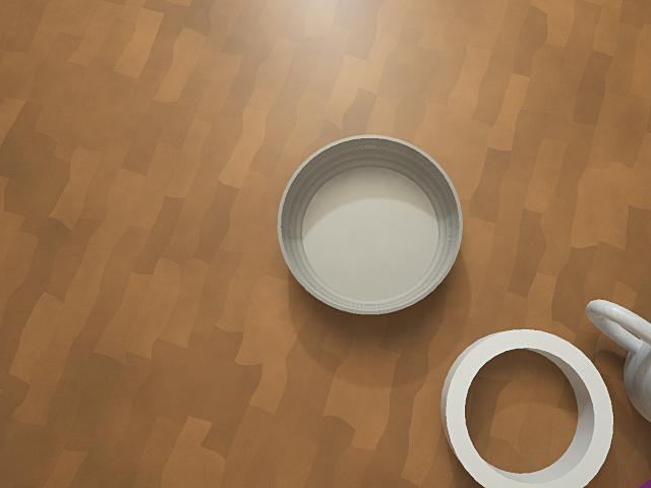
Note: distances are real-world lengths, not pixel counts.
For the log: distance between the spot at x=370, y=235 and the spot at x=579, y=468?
0.186 meters
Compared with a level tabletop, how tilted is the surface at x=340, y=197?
0 degrees
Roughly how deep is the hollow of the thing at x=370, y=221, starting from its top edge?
0.027 meters
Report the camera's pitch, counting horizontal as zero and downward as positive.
77 degrees
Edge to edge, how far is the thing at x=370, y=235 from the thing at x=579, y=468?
0.042 meters
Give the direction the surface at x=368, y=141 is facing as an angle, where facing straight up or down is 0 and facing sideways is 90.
82 degrees
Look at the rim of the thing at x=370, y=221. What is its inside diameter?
0.110 meters
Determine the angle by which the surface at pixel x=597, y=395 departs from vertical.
89 degrees
